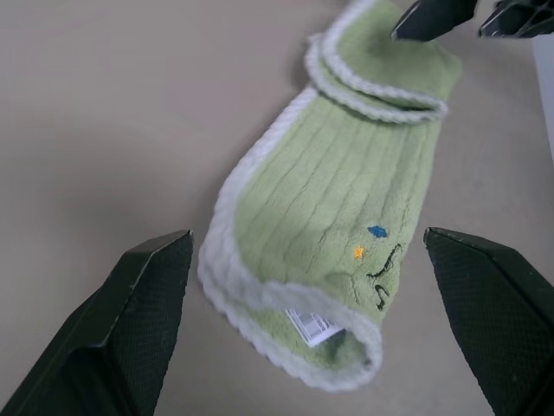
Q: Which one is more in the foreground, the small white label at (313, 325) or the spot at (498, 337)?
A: the spot at (498, 337)
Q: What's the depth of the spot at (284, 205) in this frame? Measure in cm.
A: 18.6 cm
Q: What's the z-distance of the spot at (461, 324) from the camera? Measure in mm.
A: 83 mm
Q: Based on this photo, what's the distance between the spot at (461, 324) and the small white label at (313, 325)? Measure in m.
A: 0.082 m
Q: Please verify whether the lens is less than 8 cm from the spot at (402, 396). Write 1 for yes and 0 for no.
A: 0
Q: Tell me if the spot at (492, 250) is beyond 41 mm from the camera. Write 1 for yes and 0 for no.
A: 1
